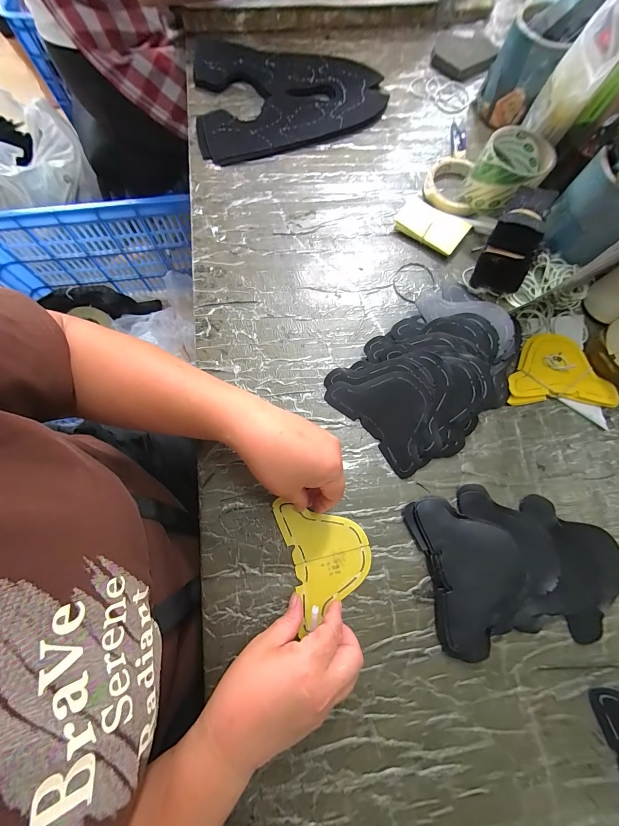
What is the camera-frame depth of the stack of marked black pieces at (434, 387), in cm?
36.2
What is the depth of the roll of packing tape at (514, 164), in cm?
42.7
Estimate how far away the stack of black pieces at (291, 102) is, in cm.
50.4
